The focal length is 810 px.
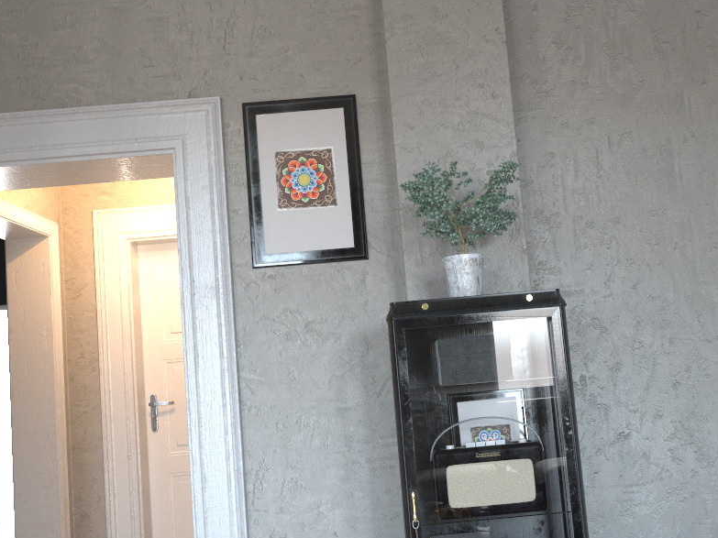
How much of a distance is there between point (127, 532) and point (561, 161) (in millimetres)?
3411

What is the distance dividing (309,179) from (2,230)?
2249 millimetres

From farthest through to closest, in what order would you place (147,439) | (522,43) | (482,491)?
(147,439) > (522,43) > (482,491)

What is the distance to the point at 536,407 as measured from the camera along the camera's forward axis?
252 centimetres

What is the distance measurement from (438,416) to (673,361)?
115 cm

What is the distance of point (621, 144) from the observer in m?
3.24

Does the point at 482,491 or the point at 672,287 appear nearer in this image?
the point at 482,491

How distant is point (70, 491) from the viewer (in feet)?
16.2

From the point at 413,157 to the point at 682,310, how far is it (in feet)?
4.03

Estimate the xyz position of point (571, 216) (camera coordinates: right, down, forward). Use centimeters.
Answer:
(85, -21, 321)

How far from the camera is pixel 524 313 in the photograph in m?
2.56

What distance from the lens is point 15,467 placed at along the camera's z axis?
476 centimetres

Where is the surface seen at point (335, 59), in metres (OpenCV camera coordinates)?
(-0.09, -0.86, 3.35)

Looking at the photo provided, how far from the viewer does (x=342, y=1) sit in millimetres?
3376

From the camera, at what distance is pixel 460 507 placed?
2.49 m

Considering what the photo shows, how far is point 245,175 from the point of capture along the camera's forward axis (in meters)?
3.30

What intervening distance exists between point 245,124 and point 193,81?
28 centimetres

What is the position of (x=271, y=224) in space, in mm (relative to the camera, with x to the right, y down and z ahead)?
(-344, -178, 3266)

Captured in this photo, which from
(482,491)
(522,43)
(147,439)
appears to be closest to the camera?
(482,491)

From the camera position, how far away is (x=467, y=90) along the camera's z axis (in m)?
3.09

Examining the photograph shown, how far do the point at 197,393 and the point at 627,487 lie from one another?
1.70 meters

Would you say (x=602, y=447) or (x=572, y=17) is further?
(x=572, y=17)

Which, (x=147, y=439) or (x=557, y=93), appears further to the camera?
(x=147, y=439)
